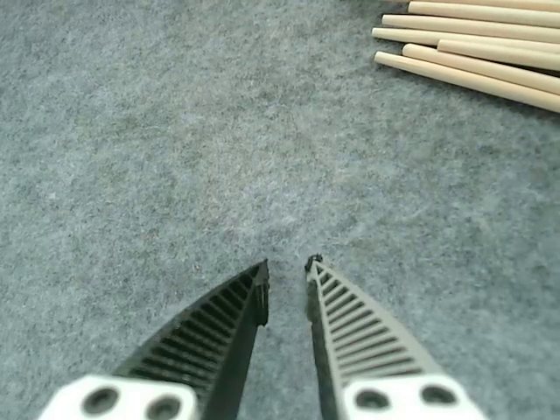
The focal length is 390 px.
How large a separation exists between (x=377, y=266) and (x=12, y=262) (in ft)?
0.630

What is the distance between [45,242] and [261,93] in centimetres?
13.8

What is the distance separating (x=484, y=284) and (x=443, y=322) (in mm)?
19

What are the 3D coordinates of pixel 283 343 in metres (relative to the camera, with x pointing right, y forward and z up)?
(0.001, 0.155, -0.052)

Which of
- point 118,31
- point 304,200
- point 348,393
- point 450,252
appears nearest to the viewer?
point 348,393

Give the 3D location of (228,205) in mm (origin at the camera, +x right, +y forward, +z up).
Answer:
(-23, 181, 2)

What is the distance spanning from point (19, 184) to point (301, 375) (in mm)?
195

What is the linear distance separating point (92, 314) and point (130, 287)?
0.023m

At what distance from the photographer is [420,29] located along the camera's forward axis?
175 millimetres

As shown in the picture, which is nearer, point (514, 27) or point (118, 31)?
point (514, 27)

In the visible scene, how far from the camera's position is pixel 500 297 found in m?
0.136

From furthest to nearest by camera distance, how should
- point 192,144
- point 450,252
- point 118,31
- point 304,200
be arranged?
point 118,31, point 192,144, point 304,200, point 450,252

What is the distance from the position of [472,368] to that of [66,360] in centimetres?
17.3

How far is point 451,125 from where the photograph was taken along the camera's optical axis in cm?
15.9

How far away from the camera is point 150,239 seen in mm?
190

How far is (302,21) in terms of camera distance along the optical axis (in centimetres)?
19.9

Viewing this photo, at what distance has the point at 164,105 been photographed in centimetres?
21.2

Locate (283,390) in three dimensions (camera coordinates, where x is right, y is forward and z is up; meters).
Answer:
(0.001, 0.150, -0.068)

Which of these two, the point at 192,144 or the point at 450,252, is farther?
the point at 192,144

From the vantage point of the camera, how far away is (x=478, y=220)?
146mm

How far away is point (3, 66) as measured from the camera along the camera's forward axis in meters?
0.273

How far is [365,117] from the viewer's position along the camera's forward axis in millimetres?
173

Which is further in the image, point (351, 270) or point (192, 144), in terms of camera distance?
point (192, 144)
